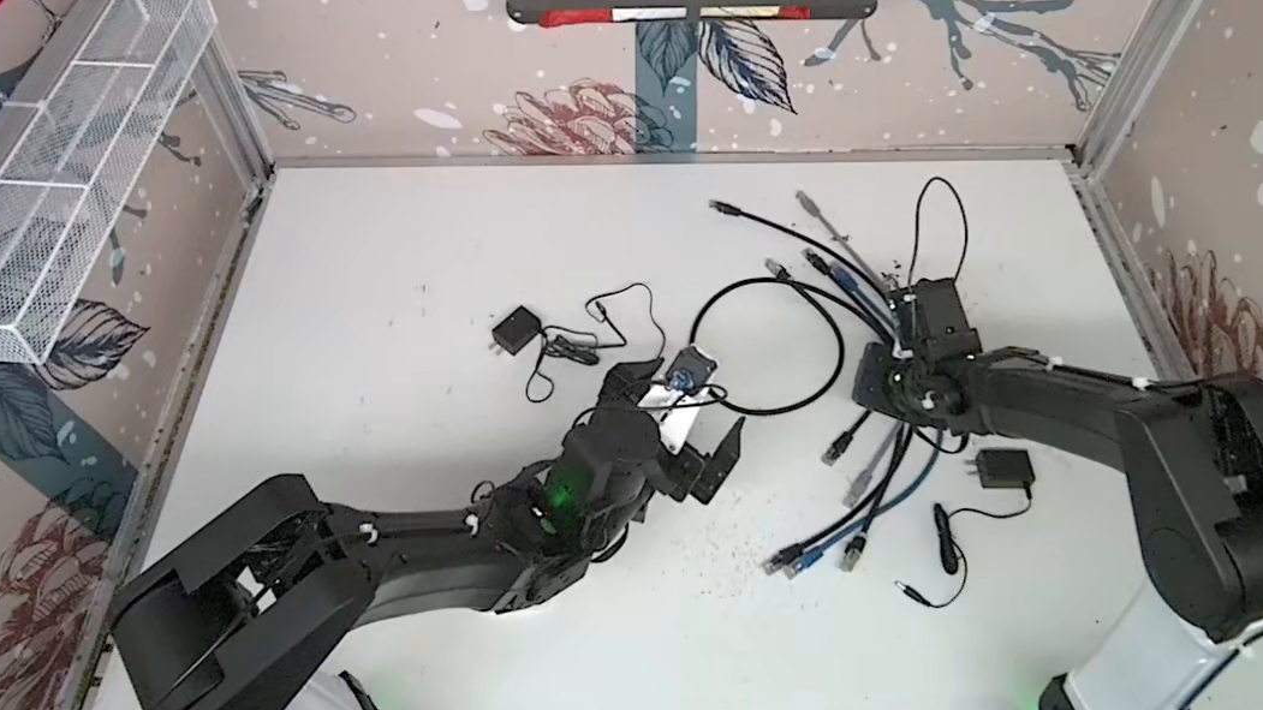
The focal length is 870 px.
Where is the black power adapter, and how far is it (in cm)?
(516, 329), 104.0 cm
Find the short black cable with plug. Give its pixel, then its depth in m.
(951, 554), 0.865 m
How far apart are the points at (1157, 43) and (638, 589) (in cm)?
93.6
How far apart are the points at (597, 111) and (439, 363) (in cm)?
43.0
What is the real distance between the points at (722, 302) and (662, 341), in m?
0.10
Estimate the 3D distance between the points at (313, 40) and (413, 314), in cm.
38.5
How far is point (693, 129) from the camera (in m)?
1.28
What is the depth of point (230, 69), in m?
1.17
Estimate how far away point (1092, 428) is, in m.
0.58
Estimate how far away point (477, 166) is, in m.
1.28
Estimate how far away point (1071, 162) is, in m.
1.27
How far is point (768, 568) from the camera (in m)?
0.86
